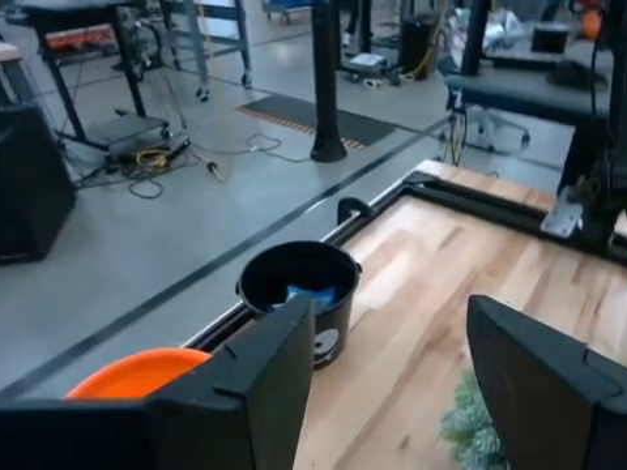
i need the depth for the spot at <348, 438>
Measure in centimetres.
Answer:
46.6 centimetres.
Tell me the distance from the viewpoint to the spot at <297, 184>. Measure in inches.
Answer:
105.9 inches.
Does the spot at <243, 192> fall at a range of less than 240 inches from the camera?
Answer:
Yep.
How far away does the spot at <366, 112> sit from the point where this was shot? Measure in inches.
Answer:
145.1 inches.
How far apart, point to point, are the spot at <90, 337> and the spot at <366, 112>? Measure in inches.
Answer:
109.4 inches.
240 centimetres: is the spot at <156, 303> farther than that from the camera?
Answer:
Nope.
